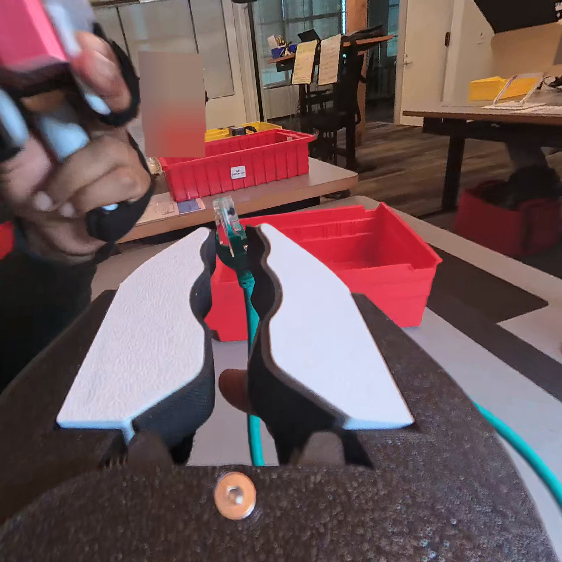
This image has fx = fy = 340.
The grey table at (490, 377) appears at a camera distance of 0.41 metres.
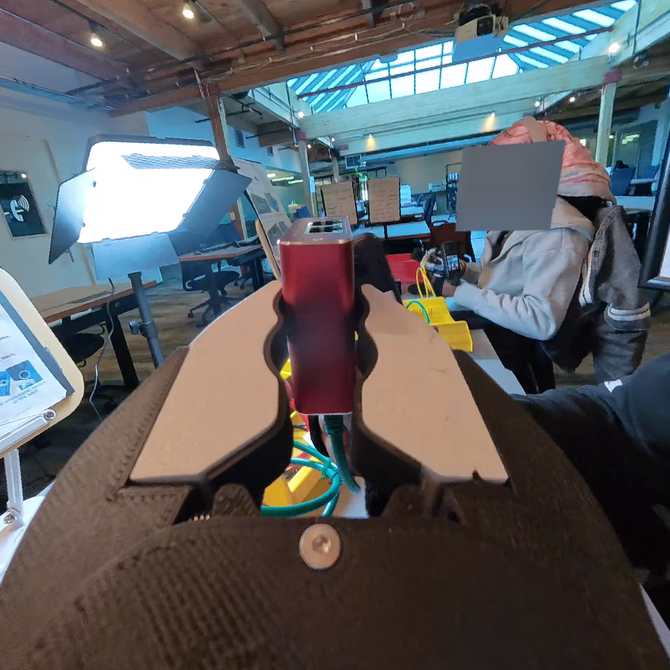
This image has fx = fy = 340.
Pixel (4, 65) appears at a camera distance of 3.64 metres.
